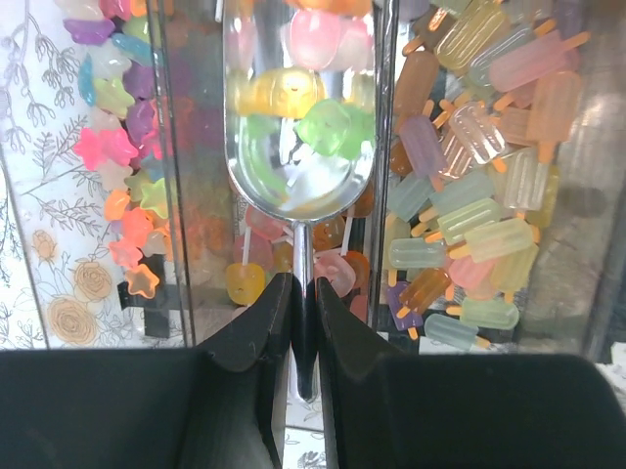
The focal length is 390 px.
<question>Camera distance of the metal scoop at (313, 186)?</question>
<answer>From where the picture was taken, the metal scoop at (313, 186) is about 13.4 cm away.</answer>
<question>How far from the camera would you say the spot at pixel (335, 21) is?</question>
<answer>The range from the camera to the spot at pixel (335, 21) is 11.8 cm.</answer>
<question>In this picture, how far from the camera is the spot at pixel (210, 109)?</question>
<answer>From the lens, the spot at pixel (210, 109) is about 18.8 cm away.</answer>
